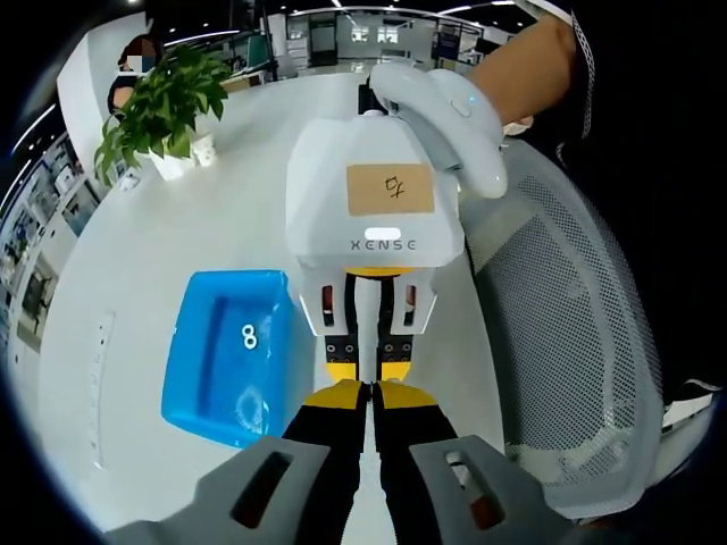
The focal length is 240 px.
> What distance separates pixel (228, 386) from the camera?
~20.0cm
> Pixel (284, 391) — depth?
~20.4cm
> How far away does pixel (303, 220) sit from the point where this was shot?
~7.3cm
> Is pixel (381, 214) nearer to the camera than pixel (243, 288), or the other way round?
Pixel (381, 214)
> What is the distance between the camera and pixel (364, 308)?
~26.0cm
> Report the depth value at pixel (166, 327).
~23.1cm
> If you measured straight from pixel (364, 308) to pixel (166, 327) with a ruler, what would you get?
~27.0cm
